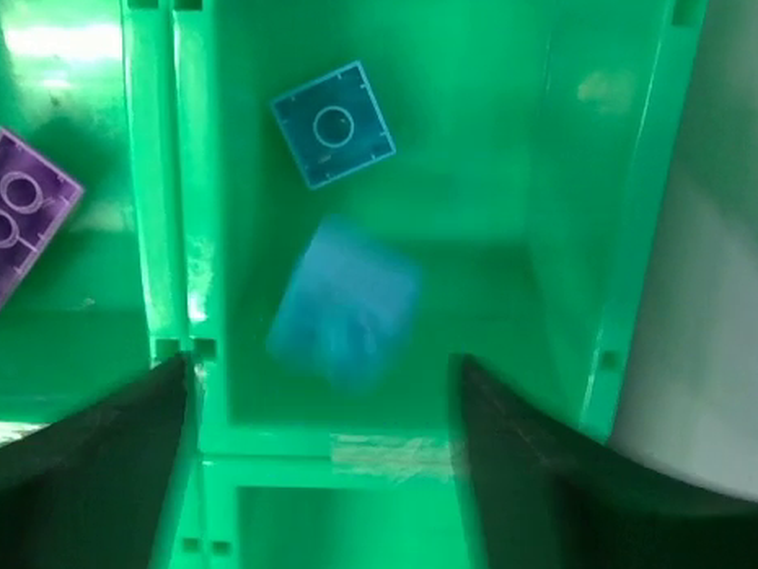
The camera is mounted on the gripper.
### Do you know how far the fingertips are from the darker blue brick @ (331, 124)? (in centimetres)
~9.4 cm

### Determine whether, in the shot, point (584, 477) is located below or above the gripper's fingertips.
below

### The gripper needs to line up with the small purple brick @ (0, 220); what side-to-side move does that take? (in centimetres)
left 11.4 cm

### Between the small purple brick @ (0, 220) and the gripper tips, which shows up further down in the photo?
the gripper tips

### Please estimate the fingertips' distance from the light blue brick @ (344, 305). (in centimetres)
~5.1 cm

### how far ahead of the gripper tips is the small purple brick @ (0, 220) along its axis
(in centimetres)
~7.6 cm

